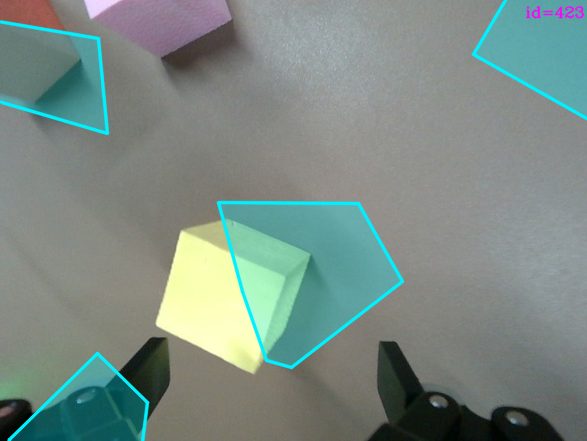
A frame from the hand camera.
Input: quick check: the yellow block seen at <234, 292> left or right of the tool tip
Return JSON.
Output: {"answer": "left"}
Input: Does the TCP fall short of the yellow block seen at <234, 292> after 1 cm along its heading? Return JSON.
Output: {"answer": true}
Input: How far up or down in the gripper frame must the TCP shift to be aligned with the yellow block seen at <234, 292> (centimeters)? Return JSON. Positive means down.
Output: {"down_cm": -2.5}
